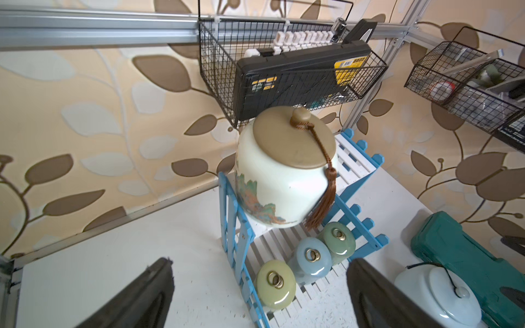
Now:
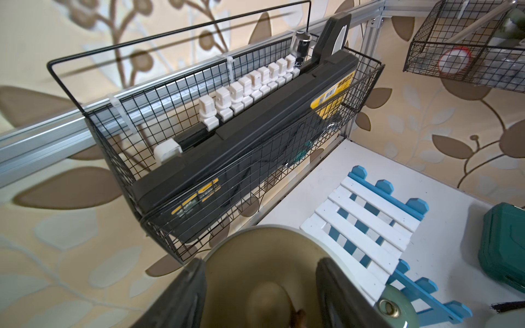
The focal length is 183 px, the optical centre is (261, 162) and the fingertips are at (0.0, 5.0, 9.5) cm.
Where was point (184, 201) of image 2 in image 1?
[259, 80]
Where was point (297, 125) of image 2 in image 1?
[323, 74]
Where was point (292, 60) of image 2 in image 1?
[330, 35]
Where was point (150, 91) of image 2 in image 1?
[235, 22]
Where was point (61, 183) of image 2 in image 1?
[159, 62]
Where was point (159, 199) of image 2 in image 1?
[252, 69]
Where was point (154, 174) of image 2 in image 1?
[250, 58]
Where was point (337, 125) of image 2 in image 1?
[343, 99]
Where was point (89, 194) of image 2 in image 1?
[168, 79]
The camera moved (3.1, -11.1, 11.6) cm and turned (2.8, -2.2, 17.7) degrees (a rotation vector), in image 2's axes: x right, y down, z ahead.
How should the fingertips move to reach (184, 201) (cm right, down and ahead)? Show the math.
Same point in image 1: (259, 80)
Lens distortion: small, but non-square pixels can throw off triangulation
Estimated depth ≈ 13.0 cm
Right of the camera ≈ -5.5 cm
Down from the camera ≈ 2.6 cm
From the fingertips = (right, down, depth) - fingertips = (-5.5, 2.6, 13.0) - (0.0, 5.0, 9.5) = (-5.5, -2.4, 3.5) cm
Between the fingers? no
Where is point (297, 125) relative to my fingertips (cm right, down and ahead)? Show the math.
Same point in image 1: (323, 74)
Lens distortion: small, but non-square pixels can throw off triangulation
Estimated depth ≈ 18.7 cm
Right of the camera ≈ 3.7 cm
Down from the camera ≈ -3.6 cm
From the fingertips = (right, down, depth) - fingertips = (3.7, -3.6, 18.7) - (0.0, 5.0, 9.5) = (3.7, -8.6, 9.2) cm
Between the fingers? no
